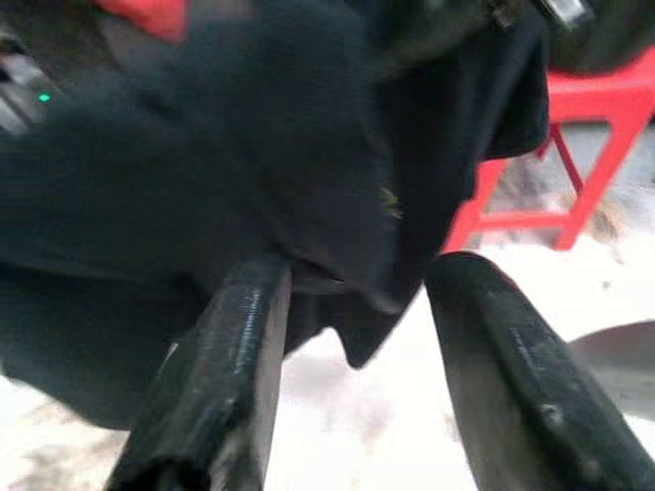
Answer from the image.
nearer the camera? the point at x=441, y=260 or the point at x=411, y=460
the point at x=441, y=260
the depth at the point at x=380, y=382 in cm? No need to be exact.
about 81 cm
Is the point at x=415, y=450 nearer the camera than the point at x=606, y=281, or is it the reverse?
the point at x=415, y=450
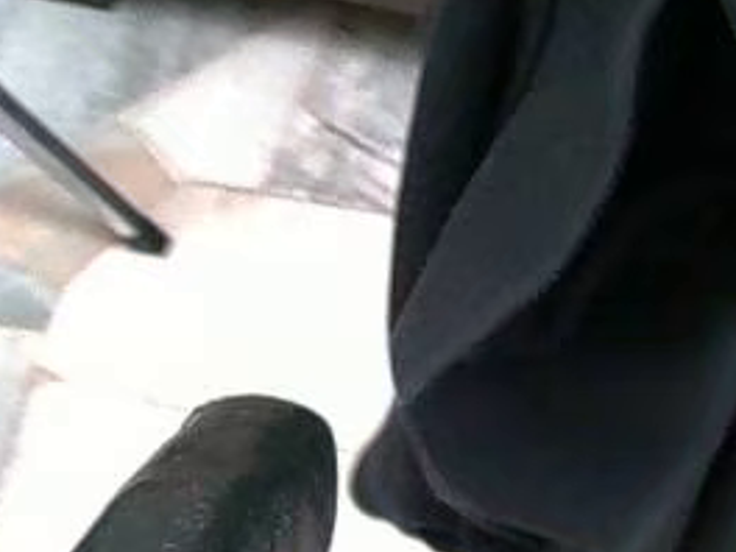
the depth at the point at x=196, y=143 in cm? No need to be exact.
about 107 cm
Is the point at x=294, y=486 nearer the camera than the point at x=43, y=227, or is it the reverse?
the point at x=294, y=486
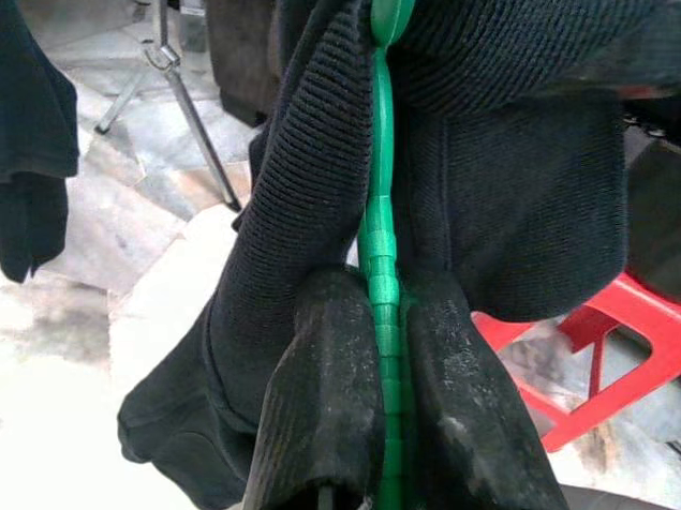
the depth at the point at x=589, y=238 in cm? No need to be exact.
about 11 cm
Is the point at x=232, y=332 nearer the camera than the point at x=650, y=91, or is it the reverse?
the point at x=650, y=91
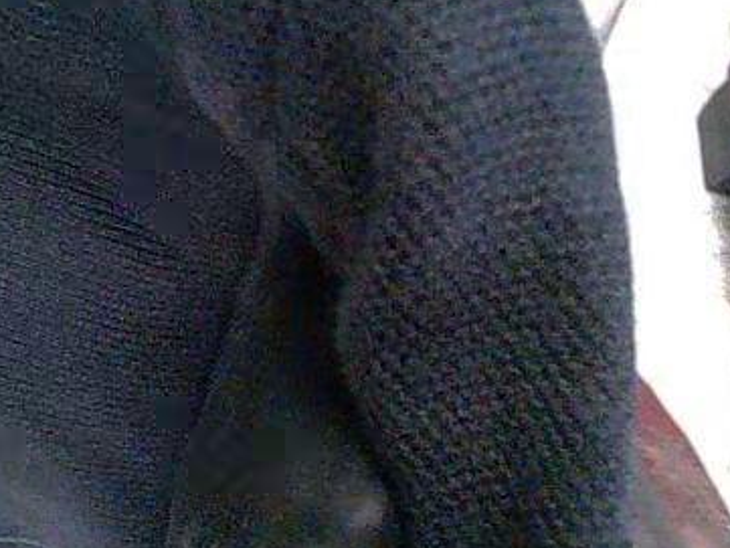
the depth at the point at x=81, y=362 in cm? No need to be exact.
about 10 cm
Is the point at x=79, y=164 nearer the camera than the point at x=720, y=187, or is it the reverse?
the point at x=79, y=164
